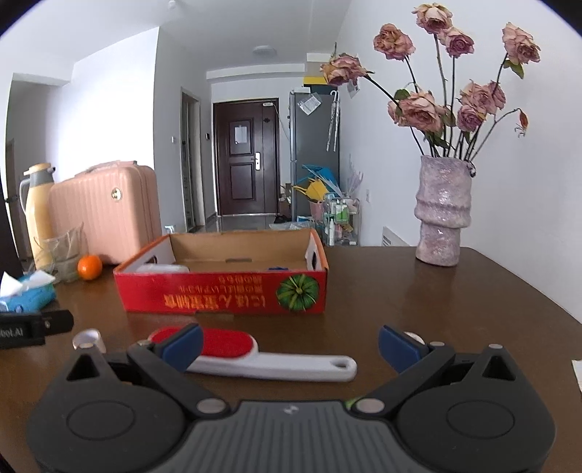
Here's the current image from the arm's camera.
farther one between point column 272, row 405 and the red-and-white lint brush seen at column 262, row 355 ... red-and-white lint brush seen at column 262, row 355
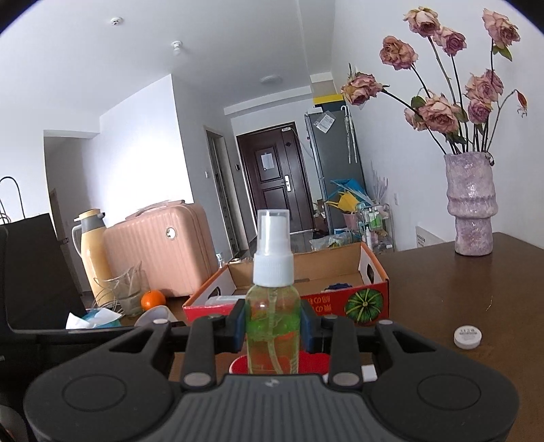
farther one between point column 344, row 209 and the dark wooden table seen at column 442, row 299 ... point column 344, row 209
